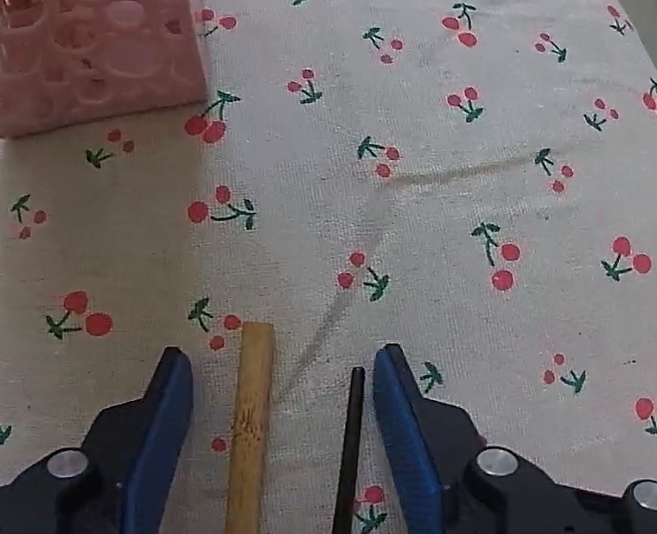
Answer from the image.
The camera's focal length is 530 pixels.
[request] What's the length of the vector from pixel (577,450) to pixel (24,369)? Measure in m. Digits only.
[reply] 0.145
[request] What's the length of the vector from pixel (39,162) to pixel (224,262)? Measure in m. Digits only.
[reply] 0.064
[request] What's the length of the vector from pixel (340,52) to pixel (483,416)? Measure in m. Digits only.
[reply] 0.110
[request] In this picture, how far from the camera is pixel (577,450)? Measure in m. Digits only.
[reply] 0.123
[request] Pixel (39,162) — depth? Measure in m. Digits only.
[reply] 0.135
[request] Tell me the distance from the viewpoint to pixel (438,446). Measure in m. Digits only.
[reply] 0.088
[request] depth of pixel (483,416)
Measure in m. Digits only.
[reply] 0.125
[request] How far does pixel (24,369) lie from the point of view of this shot? Measure in m. Digits only.
[reply] 0.120
